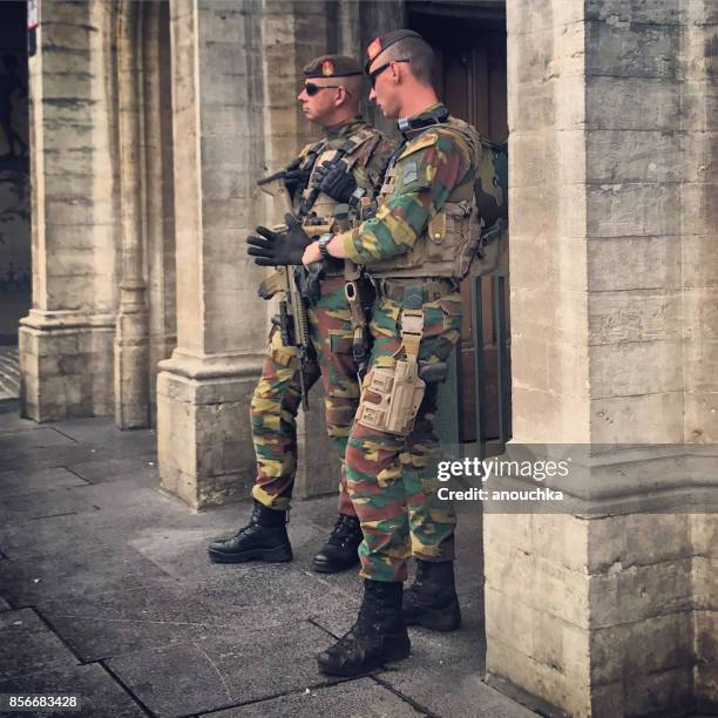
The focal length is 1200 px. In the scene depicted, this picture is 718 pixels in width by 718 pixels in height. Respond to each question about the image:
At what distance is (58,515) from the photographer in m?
6.74

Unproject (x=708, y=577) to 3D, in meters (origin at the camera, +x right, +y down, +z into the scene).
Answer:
(1.12, 0.70, 3.85)

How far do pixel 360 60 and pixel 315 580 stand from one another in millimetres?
3189

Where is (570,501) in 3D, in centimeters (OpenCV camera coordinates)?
(66, 45, 376)

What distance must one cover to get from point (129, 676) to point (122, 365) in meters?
5.53

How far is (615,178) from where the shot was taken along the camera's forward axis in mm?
3730

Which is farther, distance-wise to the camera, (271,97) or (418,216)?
(271,97)

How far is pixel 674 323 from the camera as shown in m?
3.86

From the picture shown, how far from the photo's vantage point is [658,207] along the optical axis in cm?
380

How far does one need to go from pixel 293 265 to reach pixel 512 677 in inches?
85.3

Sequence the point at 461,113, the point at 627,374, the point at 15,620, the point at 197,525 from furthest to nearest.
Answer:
the point at 461,113, the point at 197,525, the point at 15,620, the point at 627,374

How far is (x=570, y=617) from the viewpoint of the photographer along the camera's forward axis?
3730 mm

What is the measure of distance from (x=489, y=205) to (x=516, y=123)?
649mm

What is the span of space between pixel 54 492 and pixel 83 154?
370 centimetres

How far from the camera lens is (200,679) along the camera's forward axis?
4246mm

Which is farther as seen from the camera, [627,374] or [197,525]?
[197,525]

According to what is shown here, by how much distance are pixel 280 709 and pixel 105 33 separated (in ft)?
24.0

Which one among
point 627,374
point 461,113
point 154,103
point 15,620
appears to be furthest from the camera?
point 154,103

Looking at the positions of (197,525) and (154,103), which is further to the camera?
(154,103)

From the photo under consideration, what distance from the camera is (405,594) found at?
4.91 metres

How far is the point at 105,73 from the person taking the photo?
995 cm

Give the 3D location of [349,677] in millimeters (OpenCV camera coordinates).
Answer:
(-35, 1118, 4207)

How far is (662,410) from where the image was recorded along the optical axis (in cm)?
387
